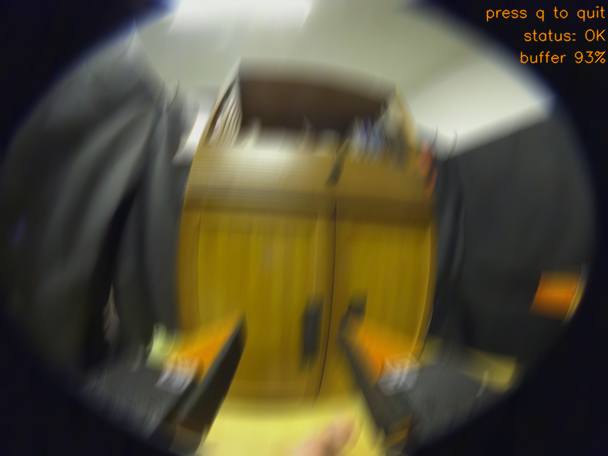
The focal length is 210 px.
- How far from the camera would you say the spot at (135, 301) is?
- Roughly 50.4cm.
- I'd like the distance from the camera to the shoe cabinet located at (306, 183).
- Roughly 37.3cm.
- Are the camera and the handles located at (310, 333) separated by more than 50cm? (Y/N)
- N.
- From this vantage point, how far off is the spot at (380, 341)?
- Roughly 10.6cm.
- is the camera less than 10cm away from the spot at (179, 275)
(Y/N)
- N.
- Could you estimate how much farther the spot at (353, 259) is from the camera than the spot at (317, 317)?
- Roughly 6.5cm.
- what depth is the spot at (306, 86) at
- Roughly 56.0cm.
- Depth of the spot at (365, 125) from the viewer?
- Roughly 76.5cm.
